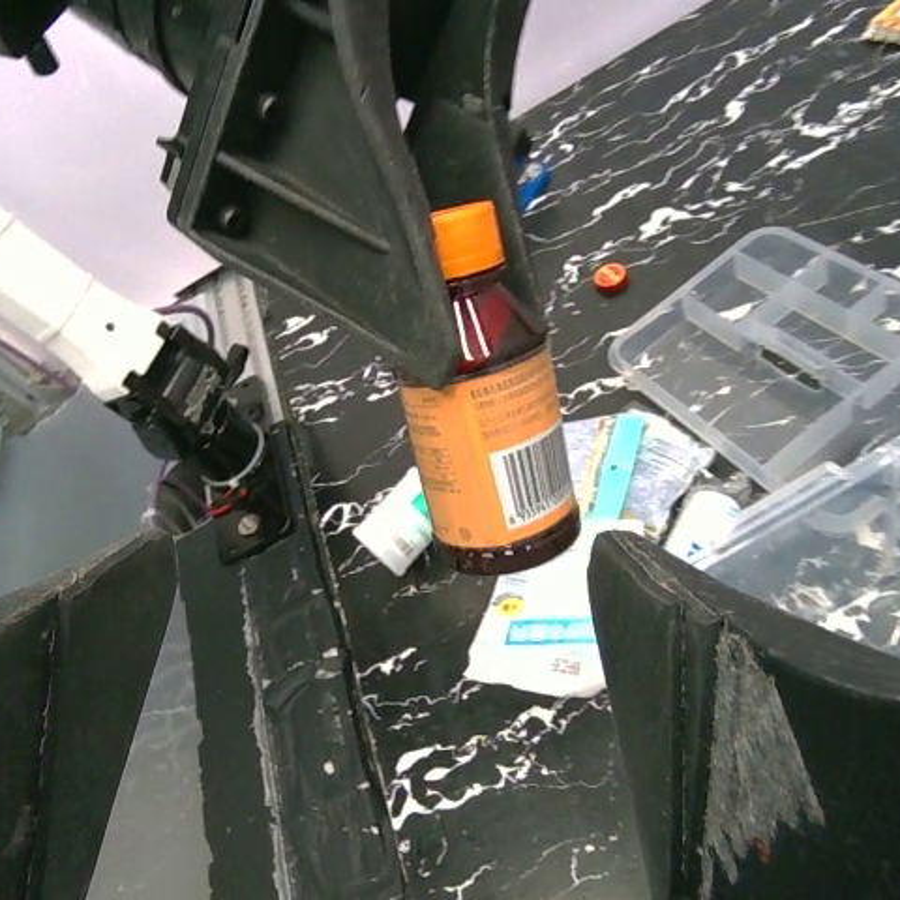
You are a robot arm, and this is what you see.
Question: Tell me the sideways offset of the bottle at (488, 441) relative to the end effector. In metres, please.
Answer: 0.026 to the right

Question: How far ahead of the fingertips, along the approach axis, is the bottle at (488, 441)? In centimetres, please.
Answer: 4.3

